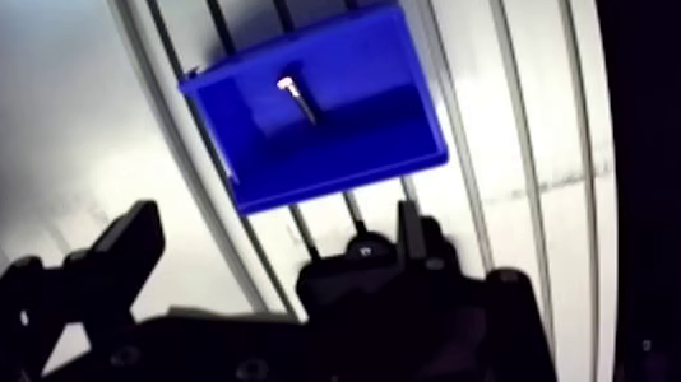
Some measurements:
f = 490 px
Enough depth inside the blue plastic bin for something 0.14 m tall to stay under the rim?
no
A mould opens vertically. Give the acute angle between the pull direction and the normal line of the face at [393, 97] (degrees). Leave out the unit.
5
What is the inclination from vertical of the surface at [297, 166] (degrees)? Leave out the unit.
8
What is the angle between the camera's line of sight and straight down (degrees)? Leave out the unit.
31
